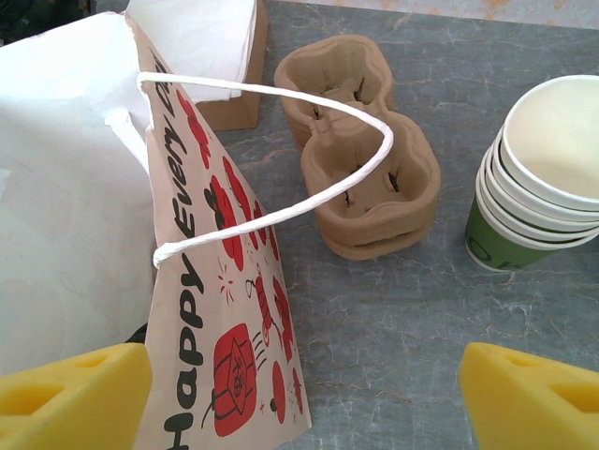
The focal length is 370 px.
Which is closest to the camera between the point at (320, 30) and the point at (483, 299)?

The point at (483, 299)

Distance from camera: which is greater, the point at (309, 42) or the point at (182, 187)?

The point at (309, 42)

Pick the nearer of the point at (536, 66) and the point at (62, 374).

The point at (62, 374)

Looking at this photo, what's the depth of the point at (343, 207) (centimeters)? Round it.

32 centimeters

